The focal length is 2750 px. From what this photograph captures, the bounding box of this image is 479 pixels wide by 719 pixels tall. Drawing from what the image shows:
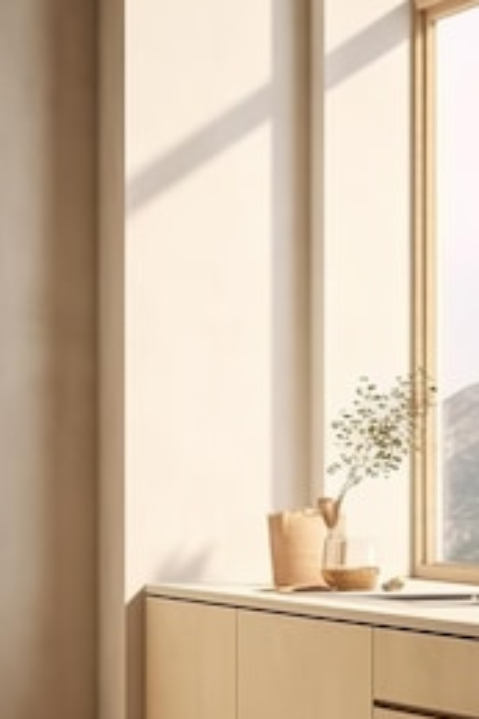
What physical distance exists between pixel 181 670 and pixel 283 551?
423mm

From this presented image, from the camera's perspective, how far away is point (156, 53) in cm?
756

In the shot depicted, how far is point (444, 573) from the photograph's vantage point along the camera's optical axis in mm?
7515

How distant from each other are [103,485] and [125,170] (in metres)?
0.87

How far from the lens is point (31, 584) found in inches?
299

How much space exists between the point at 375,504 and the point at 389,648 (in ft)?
5.38

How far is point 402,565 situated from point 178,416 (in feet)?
2.53

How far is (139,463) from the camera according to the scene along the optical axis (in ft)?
24.6

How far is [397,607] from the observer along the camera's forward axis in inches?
246

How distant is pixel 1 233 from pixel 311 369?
37.1 inches

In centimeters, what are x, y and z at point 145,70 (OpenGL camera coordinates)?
(-26, 79, -754)

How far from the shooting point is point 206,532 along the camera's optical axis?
757 centimetres

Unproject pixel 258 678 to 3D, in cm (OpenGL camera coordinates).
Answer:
(5, -78, -674)

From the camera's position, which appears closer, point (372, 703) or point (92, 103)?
point (372, 703)

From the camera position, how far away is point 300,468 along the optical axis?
7701mm

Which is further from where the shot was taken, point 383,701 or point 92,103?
point 92,103

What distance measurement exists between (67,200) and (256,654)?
157 cm

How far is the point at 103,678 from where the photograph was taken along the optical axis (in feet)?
24.9

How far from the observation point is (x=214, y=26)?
764cm

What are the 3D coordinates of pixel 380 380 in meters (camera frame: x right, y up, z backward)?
(0.40, -0.06, -7.70)

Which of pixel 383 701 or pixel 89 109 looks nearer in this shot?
pixel 383 701
